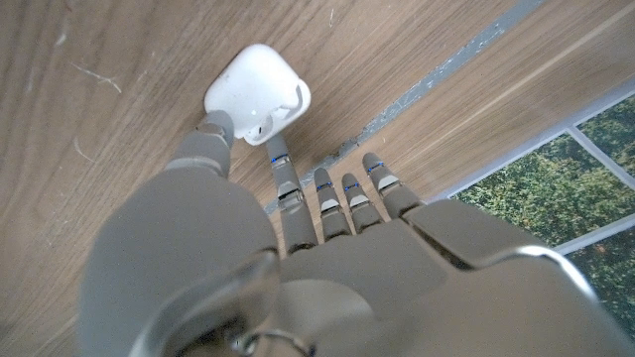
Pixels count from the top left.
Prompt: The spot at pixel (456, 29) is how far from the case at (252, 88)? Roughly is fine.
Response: 160 millimeters

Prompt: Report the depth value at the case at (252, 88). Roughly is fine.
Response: 129 millimeters

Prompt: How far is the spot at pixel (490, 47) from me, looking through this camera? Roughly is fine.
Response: 190 millimeters

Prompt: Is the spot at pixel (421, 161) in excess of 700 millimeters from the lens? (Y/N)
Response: N

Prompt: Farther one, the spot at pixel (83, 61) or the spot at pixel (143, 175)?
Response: the spot at pixel (143, 175)

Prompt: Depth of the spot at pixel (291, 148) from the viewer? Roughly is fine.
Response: 200 millimeters

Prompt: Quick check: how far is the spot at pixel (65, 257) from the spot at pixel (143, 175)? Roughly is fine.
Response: 129 millimeters

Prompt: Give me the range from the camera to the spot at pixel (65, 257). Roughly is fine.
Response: 207 millimeters

